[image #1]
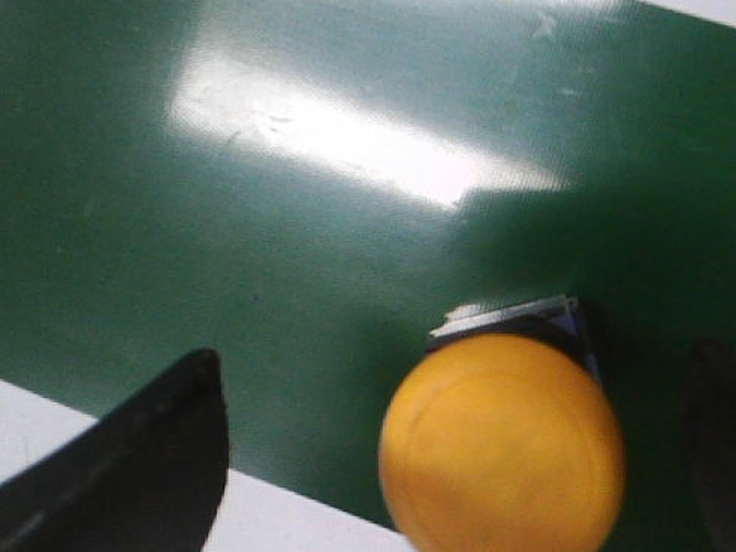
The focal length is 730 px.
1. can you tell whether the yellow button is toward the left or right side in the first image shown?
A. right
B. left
A
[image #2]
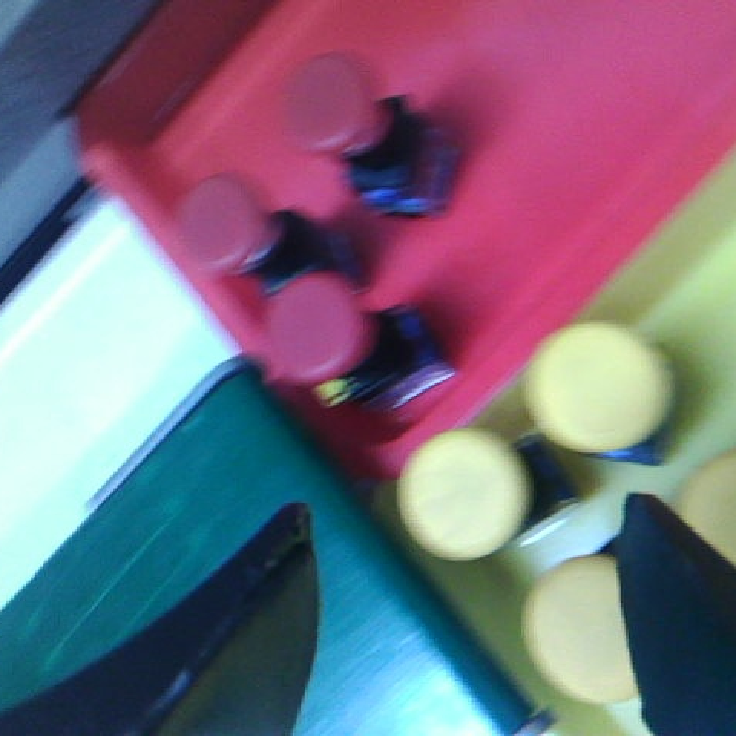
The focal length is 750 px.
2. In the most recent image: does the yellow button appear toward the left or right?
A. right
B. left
A
